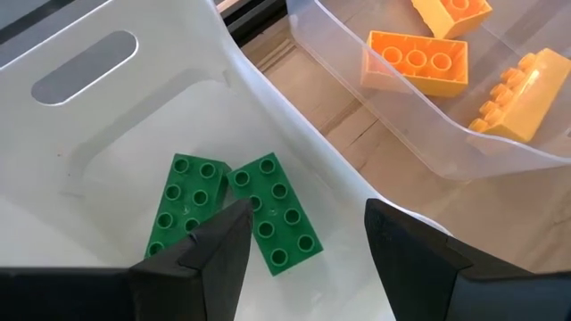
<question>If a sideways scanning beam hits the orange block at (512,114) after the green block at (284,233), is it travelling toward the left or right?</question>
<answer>right</answer>
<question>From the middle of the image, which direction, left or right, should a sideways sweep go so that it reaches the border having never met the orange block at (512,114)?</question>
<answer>left</answer>
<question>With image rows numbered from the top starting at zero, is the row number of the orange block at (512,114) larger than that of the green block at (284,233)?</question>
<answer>no</answer>
